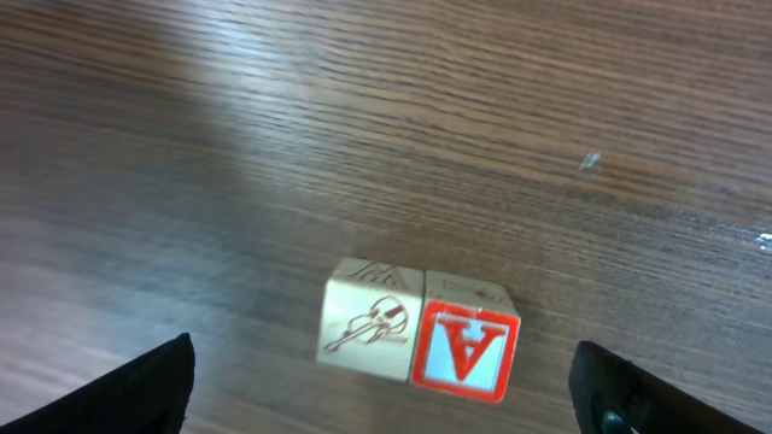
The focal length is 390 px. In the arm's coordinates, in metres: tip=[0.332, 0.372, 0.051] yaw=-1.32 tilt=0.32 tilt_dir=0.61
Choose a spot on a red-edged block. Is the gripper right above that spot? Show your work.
Red-edged block: pixel (467, 335)
Where the gripper would land: (393, 312)
Offset right in the picture: about 0.023 m
Offset up in the picture: about -0.007 m
Picture right, in the arm's axes = (cos(yaw), sin(yaw)) = (cos(-1.32), sin(-1.32)) = (0.248, -0.969)
Picture up, in the arm's axes = (-sin(yaw), cos(yaw)) = (0.969, 0.248)
Move = offset right * picture right + offset up * picture up = 0.023 * (0.248, -0.969) + (-0.007) * (0.969, 0.248) = (-0.001, -0.024) m
New position = tip + move = (0.332, 0.372) + (-0.001, -0.024) = (0.331, 0.348) m
Length of the move = sqrt((-0.001)^2 + (-0.024)^2) = 0.024 m
Lined up (within 0.02 m)? 0.024 >= 0.02, so no
